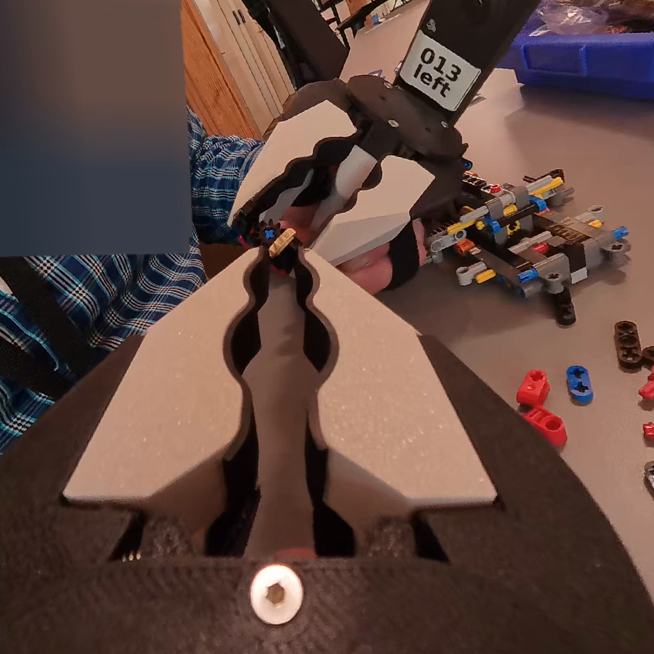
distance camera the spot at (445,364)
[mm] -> 92 millimetres
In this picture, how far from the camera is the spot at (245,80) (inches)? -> 174.9 inches
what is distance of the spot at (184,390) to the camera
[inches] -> 3.1 inches
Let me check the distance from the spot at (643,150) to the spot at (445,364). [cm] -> 29.3 centimetres
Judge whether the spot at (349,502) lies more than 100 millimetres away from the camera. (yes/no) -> no
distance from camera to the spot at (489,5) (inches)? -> 7.8 inches
